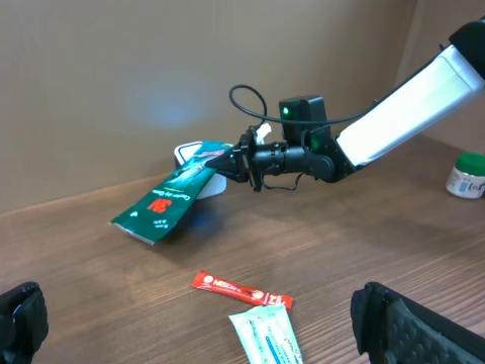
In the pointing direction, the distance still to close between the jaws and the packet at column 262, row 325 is 237 mm.
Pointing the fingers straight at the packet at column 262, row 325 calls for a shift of 78 mm right and 289 mm down.
